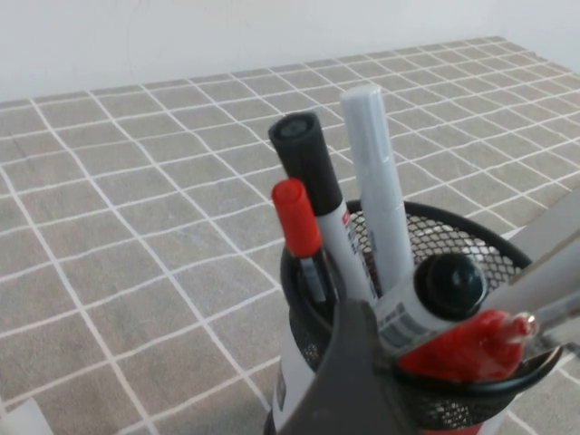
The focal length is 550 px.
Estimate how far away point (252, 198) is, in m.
0.382
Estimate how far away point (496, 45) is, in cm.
77.0
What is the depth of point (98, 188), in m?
0.370
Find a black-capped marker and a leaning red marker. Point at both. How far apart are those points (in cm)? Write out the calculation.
Black-capped marker: at (449, 285), depth: about 11.3 cm
Leaning red marker: at (458, 348), depth: about 13.0 cm
Difference in the image plane: about 1.8 cm
Depth difference = 13.0 - 11.3 = 1.7 cm
Total distance = sqrt(difference in the image plane^2 + depth difference^2) = sqrt(1.8^2 + 1.7^2) = 2.5 cm
